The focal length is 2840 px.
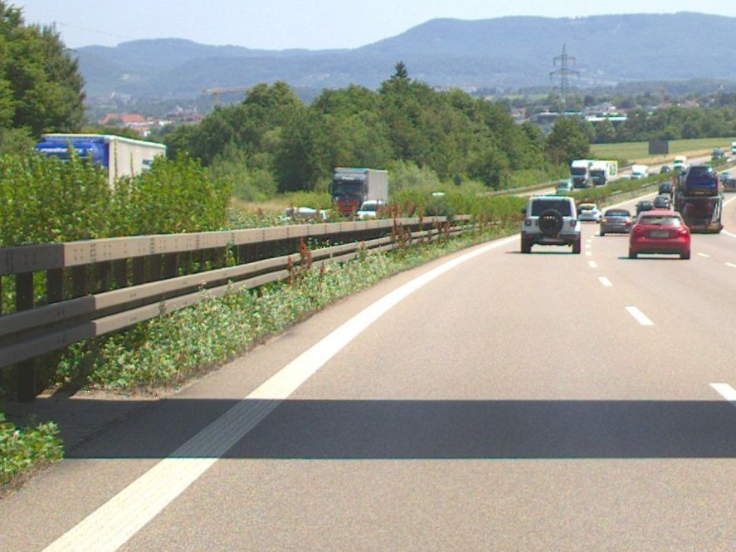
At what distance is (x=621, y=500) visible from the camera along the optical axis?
579 inches

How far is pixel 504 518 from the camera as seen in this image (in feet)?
45.6

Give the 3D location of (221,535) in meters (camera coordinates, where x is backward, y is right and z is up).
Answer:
(-13.13, -0.67, -1.19)

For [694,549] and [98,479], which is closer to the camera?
[694,549]

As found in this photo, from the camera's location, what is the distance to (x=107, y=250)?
22440mm

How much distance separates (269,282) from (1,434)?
1750 cm

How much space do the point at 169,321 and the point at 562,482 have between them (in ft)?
31.0

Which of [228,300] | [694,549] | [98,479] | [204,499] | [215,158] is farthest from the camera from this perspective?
[215,158]

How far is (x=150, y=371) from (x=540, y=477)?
25.0 feet

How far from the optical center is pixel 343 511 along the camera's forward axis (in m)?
14.1

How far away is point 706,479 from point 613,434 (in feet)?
9.80

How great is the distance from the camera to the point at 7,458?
48.9ft

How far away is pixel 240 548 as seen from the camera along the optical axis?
1268 centimetres

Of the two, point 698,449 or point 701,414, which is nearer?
point 698,449

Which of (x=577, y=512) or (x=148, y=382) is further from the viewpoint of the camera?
(x=148, y=382)

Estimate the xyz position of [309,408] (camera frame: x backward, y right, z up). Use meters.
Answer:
(-20.97, -0.42, -0.97)

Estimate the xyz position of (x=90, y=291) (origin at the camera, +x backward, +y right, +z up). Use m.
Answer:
(-22.87, -2.22, -0.12)

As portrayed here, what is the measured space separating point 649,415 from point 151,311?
5165 millimetres

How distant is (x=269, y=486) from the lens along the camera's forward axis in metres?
15.3

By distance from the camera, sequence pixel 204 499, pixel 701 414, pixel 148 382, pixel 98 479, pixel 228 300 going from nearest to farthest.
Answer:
1. pixel 204 499
2. pixel 98 479
3. pixel 701 414
4. pixel 148 382
5. pixel 228 300

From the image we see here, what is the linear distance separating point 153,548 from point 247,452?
4.66 meters

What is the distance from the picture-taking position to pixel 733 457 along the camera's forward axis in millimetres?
17250

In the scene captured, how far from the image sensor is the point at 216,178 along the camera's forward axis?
30809 millimetres
